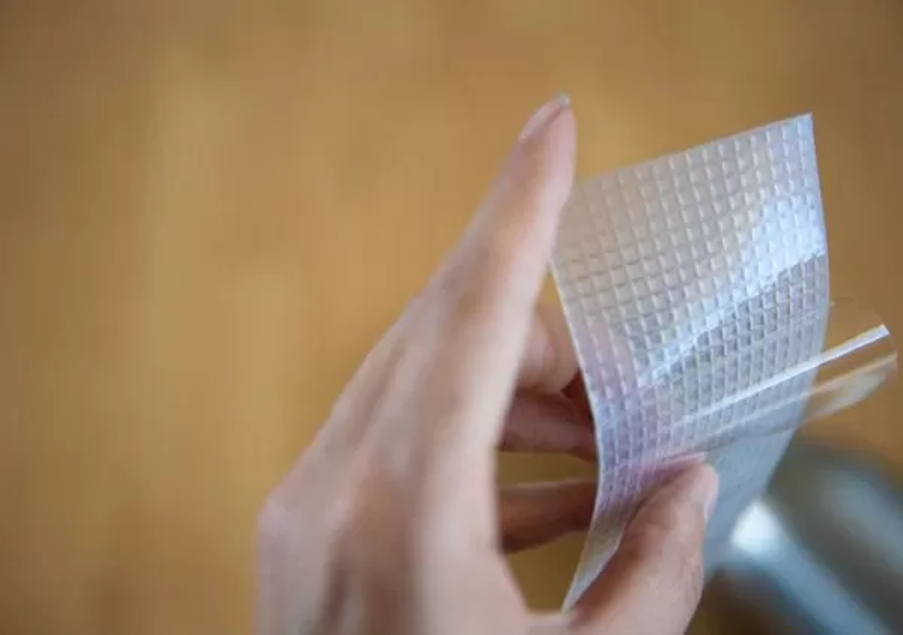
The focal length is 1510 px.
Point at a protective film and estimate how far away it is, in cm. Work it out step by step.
Position in the image: (706, 319)
Edge pixels: (571, 599), (742, 134)
Span in the image = sqrt((742 - 571)^2 + (599 - 134)^2) = 495 px
Actual span ≈ 10.0 cm
Distance = focal length * actual span / span in the image = 1510 * 10.0 / 495 = 30.5 cm
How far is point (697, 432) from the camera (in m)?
0.321
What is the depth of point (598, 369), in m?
0.293
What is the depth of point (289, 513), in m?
0.290
